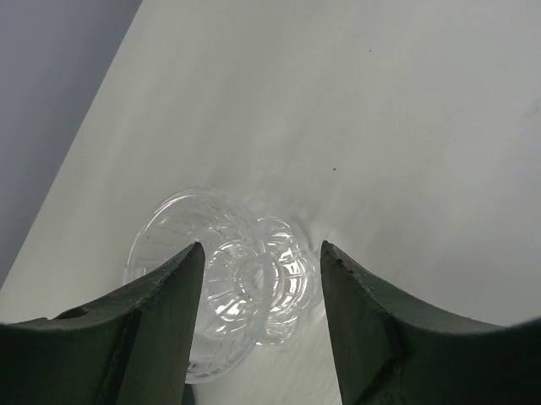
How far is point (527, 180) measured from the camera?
0.606ft

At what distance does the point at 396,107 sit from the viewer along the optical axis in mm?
228

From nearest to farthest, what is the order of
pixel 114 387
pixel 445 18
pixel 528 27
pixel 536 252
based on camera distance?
1. pixel 114 387
2. pixel 536 252
3. pixel 528 27
4. pixel 445 18

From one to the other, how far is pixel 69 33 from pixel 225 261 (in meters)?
0.382

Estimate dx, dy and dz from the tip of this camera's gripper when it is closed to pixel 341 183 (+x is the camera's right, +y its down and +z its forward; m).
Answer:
(0.055, -0.036, 0.087)

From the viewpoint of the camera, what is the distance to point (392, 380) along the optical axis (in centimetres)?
6.7

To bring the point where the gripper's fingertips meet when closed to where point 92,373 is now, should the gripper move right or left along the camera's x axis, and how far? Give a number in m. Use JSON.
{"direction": "left", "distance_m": 0.026}

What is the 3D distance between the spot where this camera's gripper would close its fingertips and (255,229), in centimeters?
11.3

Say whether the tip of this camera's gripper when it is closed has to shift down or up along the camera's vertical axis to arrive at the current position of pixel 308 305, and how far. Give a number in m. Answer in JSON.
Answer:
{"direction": "down", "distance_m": 0.050}

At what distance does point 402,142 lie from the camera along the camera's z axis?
8.71 inches

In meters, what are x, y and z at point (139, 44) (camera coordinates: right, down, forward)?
(-0.155, -0.190, 0.388)

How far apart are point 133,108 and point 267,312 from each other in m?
0.272

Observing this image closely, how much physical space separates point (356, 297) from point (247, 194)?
0.189 meters

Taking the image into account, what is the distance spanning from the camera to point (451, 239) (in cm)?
19.7

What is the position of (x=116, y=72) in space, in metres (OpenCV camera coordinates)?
(-0.188, -0.162, 0.400)

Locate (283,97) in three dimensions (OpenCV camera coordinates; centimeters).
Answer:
(1.1, -8.9, 27.4)

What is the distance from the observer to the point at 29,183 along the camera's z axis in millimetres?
466

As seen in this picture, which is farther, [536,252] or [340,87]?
[340,87]

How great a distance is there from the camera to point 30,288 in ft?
1.303

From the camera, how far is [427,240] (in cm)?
20.3

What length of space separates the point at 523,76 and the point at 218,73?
239mm

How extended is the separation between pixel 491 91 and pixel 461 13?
0.203 ft

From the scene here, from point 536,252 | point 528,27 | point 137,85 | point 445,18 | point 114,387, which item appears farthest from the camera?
point 137,85

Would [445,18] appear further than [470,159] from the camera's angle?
Yes

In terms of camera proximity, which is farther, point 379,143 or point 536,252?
point 379,143

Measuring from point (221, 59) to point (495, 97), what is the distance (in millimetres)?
232

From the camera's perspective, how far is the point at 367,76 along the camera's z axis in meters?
0.242
